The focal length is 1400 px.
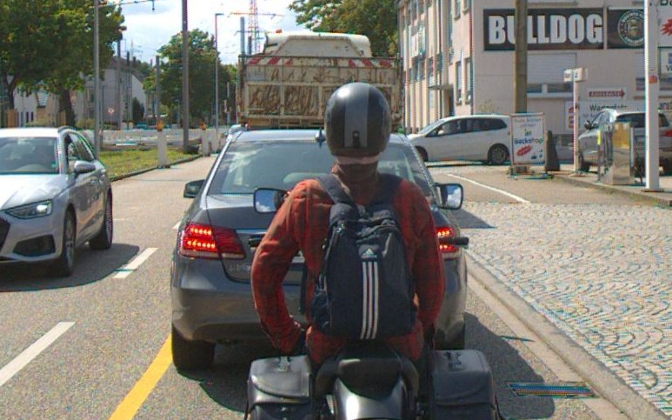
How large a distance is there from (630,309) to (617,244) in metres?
5.28

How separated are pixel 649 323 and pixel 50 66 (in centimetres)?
6704

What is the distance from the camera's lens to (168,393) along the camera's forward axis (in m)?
8.26

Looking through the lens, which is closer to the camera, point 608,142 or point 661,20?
point 661,20

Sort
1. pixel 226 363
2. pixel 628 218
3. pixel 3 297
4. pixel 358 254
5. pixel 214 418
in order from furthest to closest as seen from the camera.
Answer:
pixel 628 218
pixel 3 297
pixel 226 363
pixel 214 418
pixel 358 254

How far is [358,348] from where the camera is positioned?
4855 mm

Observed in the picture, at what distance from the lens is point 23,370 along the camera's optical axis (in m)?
8.98

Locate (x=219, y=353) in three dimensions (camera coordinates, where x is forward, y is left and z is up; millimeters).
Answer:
(9183, 757, -886)

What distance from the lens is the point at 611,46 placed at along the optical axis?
49.5m

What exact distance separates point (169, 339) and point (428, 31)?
192ft

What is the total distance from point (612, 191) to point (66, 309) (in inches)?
673

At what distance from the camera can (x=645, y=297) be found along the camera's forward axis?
39.2 ft

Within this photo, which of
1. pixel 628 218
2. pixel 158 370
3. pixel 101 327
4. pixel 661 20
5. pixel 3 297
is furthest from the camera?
pixel 661 20

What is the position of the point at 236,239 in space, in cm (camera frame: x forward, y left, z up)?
(805, 57, -16)

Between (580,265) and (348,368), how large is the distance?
10149 mm

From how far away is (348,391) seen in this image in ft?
15.9

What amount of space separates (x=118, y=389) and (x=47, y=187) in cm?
660

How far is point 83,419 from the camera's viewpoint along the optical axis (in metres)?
7.53

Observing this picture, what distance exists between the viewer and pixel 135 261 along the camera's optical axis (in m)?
15.6

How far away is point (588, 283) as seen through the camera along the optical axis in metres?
13.3

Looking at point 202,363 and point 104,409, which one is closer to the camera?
point 104,409

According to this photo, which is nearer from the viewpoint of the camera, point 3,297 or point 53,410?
point 53,410

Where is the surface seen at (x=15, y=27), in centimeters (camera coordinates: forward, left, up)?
(7130, 1637, 886)
